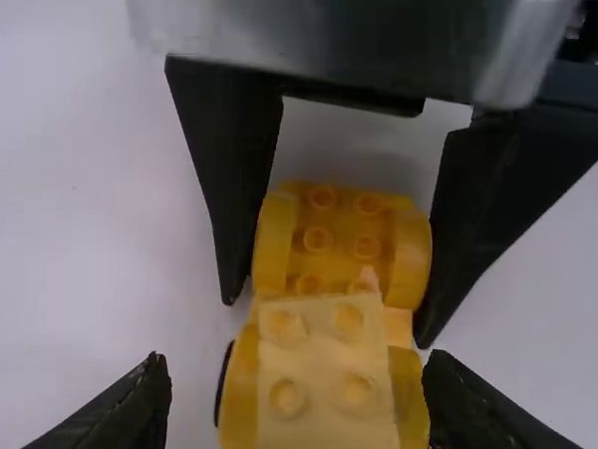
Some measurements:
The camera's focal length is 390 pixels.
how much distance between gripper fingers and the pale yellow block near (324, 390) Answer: About 0.9 centimetres straight-line.
